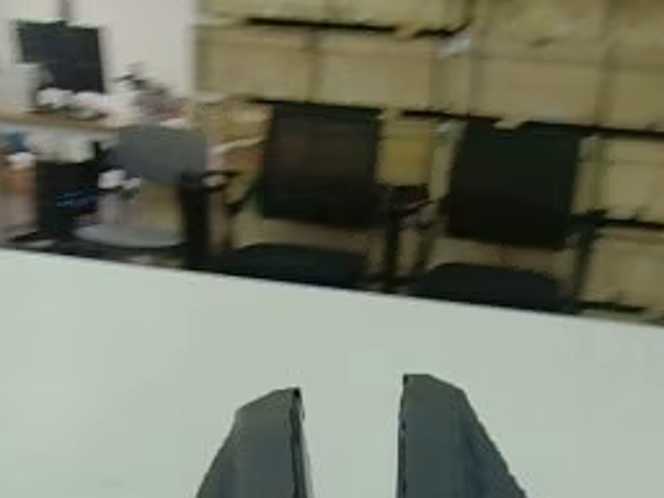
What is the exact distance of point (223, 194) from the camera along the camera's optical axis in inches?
91.37

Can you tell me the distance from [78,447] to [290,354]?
0.169 meters

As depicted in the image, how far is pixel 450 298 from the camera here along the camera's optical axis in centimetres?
211.7

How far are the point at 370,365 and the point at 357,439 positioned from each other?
116 mm

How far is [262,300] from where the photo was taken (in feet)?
1.971

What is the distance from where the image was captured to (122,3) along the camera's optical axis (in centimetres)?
406.4

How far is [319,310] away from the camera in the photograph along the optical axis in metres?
0.584

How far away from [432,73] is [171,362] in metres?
2.241

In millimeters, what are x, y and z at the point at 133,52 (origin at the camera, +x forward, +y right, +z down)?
(4055, -946, -906)

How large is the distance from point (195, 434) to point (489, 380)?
0.187 meters

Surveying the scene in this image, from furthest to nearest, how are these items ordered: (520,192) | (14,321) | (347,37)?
(347,37)
(520,192)
(14,321)

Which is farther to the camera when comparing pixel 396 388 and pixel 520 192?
pixel 520 192

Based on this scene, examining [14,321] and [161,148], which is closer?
[14,321]

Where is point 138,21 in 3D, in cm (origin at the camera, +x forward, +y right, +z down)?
(403.3, -90.8, -103.7)

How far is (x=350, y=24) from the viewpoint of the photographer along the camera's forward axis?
2635 mm

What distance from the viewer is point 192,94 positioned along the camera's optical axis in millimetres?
2810

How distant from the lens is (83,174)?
11.704ft

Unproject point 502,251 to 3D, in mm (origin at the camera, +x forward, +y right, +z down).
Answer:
(2429, 531, 7)

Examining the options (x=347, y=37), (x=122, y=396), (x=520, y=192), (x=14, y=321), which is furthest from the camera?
(x=347, y=37)

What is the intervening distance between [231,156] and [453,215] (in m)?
0.724

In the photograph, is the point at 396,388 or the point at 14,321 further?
the point at 14,321

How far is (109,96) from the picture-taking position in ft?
12.031

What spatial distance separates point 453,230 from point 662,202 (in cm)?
65.0
